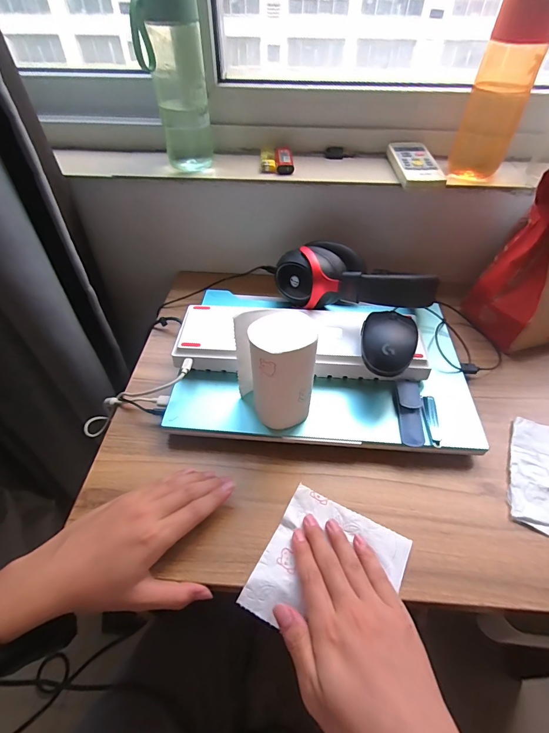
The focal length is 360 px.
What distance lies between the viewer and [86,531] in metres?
0.315

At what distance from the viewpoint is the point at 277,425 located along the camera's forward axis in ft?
1.309

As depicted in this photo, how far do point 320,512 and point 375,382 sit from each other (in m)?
0.174

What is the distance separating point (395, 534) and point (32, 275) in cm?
54.5

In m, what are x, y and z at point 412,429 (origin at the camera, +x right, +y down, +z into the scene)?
(0.150, 0.069, 0.395)

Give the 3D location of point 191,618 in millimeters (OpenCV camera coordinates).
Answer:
(-112, 340, 489)

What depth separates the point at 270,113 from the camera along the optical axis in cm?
59.1

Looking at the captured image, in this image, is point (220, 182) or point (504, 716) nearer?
point (220, 182)

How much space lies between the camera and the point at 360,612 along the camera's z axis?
0.287 metres

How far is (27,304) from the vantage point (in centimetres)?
50.8

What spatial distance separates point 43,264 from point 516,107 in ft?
2.155

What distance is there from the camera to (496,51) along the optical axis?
436mm

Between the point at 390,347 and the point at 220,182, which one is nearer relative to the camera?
the point at 390,347

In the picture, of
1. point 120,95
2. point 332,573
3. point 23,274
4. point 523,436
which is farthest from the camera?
point 120,95

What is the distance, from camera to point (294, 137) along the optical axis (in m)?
0.598

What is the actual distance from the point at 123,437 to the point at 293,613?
25.9cm

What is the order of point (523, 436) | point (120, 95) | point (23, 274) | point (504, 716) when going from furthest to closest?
point (504, 716)
point (120, 95)
point (23, 274)
point (523, 436)

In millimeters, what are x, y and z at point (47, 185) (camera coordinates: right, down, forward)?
(-284, -226, 455)

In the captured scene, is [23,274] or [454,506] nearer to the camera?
[454,506]

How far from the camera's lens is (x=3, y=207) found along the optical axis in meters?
0.432

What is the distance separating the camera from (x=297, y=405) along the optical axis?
0.381 meters

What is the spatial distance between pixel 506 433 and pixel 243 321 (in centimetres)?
33.4

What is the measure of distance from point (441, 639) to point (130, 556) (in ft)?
3.205
